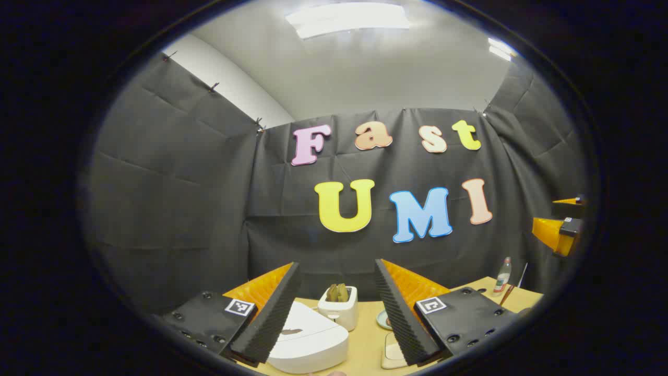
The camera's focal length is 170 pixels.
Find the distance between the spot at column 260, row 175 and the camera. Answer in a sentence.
Relative to the camera, the spot at column 260, row 175 sits at a depth of 115.9 centimeters.

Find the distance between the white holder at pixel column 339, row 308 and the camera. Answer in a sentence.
Relative to the camera, the white holder at pixel column 339, row 308 sits at a depth of 44.1 centimeters.

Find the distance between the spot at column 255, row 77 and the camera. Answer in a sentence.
Relative to the camera, the spot at column 255, row 77 sits at a depth of 187.3 centimeters.

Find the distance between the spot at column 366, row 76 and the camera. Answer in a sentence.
Relative to the camera, the spot at column 366, row 76 sits at a depth of 190.4 centimeters.

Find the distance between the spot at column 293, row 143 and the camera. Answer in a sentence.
Relative to the camera, the spot at column 293, row 143 sits at a depth of 118.8 centimeters.

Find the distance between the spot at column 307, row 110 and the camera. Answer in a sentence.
Relative to the camera, the spot at column 307, row 110 sits at a depth of 282.8 centimeters.

